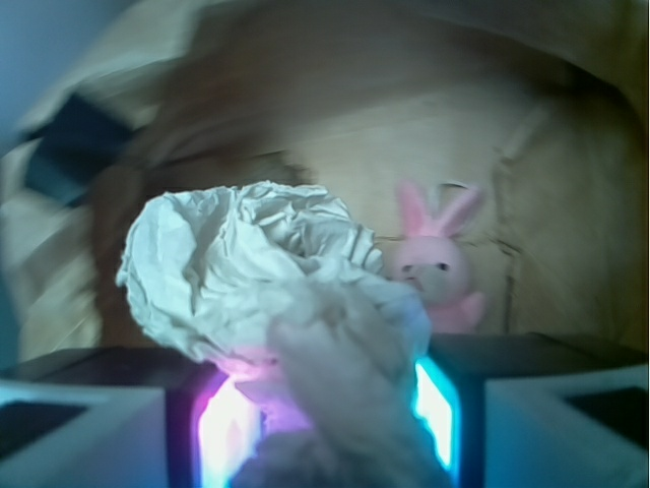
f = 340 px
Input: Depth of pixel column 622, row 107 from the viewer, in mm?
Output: 148 mm
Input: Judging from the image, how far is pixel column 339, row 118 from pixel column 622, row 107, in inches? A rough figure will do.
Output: 6 in
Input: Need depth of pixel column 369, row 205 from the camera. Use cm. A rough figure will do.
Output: 18 cm
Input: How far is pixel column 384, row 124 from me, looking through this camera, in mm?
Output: 179 mm
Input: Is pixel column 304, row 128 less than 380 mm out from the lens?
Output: yes
